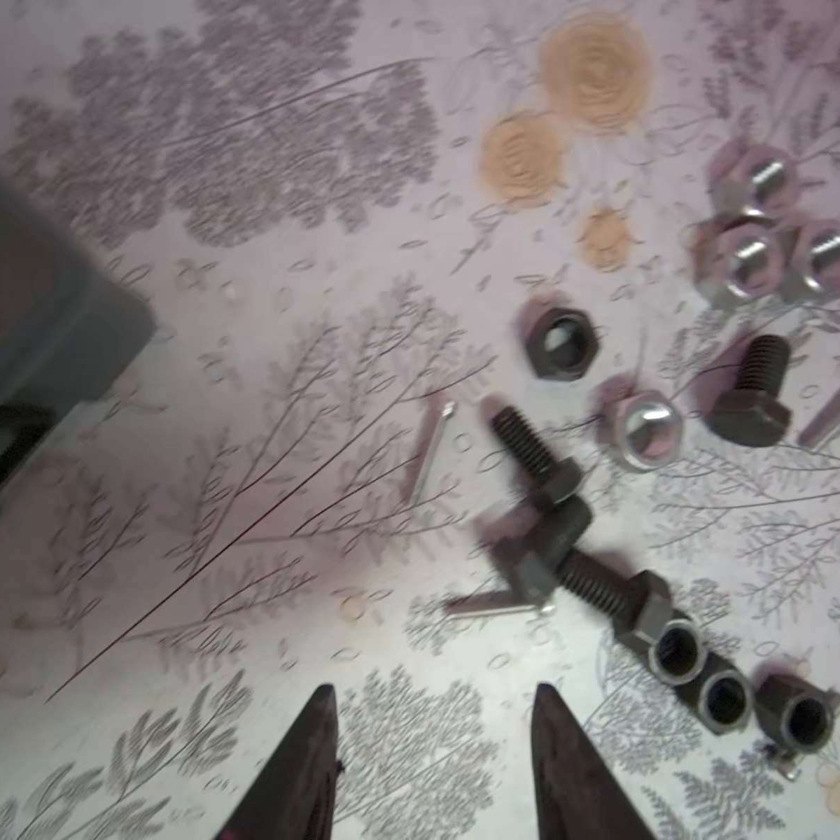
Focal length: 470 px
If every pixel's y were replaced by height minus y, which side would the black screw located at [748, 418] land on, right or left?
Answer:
right
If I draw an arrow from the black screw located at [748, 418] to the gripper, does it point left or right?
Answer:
left
